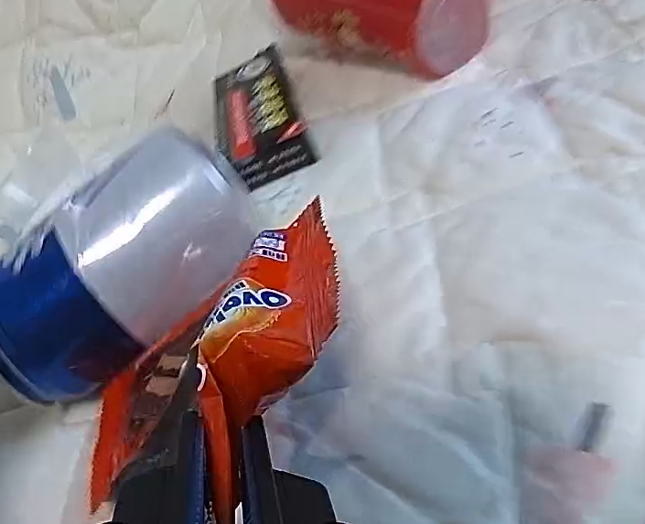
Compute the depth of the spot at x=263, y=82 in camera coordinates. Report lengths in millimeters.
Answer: 292
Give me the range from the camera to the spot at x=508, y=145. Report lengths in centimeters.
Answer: 21.7
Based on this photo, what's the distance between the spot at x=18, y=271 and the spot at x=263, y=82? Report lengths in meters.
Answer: 0.168
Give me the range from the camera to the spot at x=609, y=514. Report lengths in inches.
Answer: 4.9
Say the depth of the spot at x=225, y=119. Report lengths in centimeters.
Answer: 28.3
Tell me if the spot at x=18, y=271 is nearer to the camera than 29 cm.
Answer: Yep
